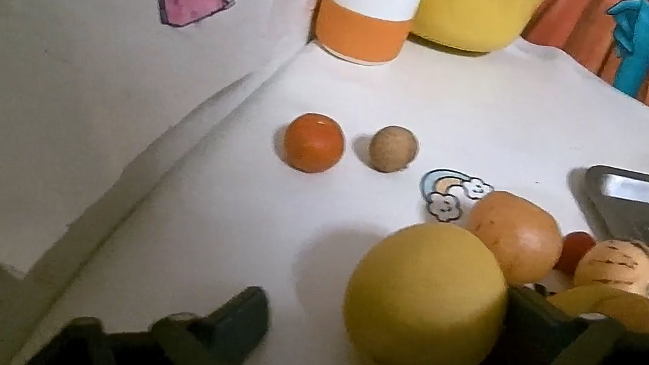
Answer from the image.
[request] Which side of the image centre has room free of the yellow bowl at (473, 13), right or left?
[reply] Left.
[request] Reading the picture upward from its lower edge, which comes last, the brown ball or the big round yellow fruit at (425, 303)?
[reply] The brown ball.
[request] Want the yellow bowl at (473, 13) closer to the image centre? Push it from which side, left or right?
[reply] Right.
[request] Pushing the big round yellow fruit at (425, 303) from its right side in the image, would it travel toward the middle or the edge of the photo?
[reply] The middle.
